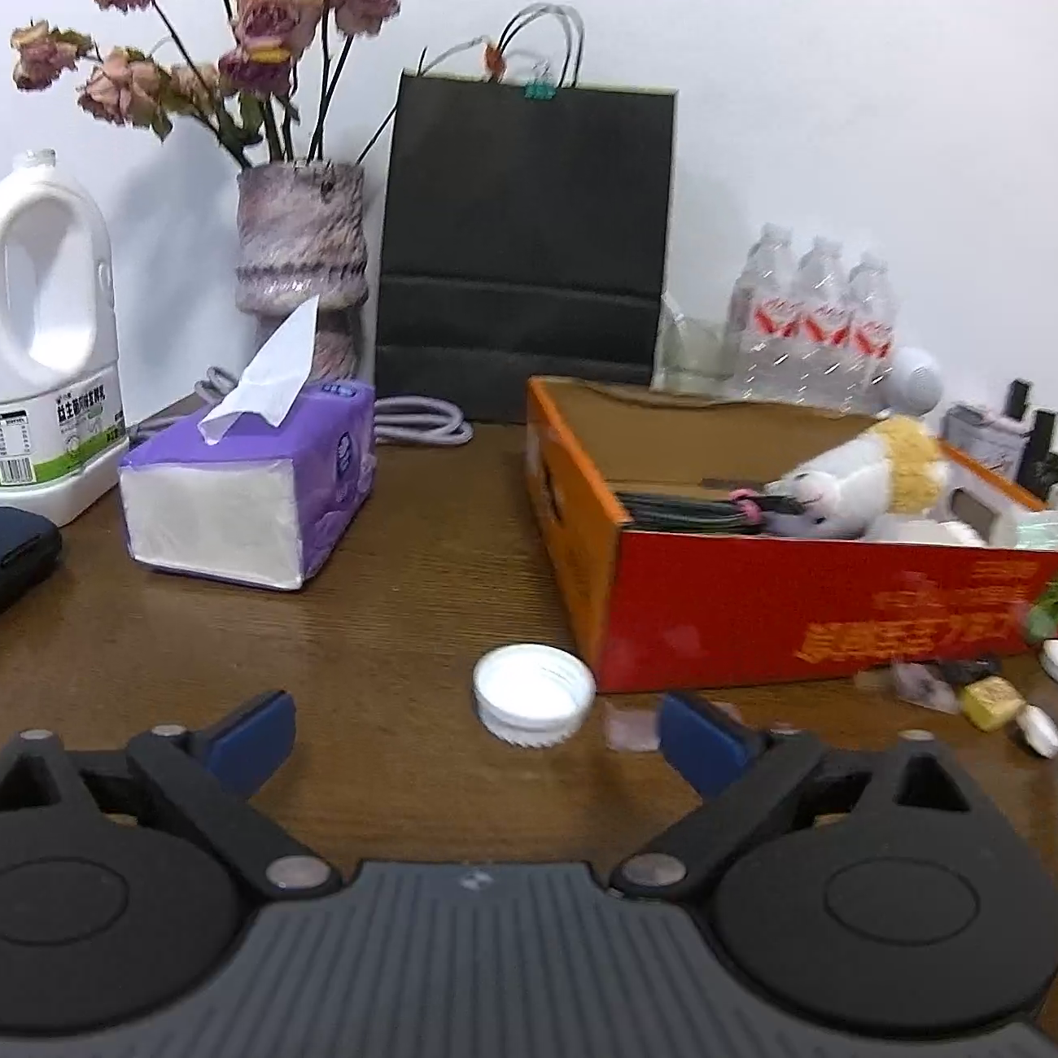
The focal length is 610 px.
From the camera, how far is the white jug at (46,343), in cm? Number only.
30
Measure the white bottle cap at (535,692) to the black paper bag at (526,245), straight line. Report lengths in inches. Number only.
17
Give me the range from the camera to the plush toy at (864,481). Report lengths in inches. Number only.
12
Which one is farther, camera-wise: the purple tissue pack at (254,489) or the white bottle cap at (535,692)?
purple tissue pack
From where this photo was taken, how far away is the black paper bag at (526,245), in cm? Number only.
48
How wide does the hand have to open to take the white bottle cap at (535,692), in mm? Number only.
42
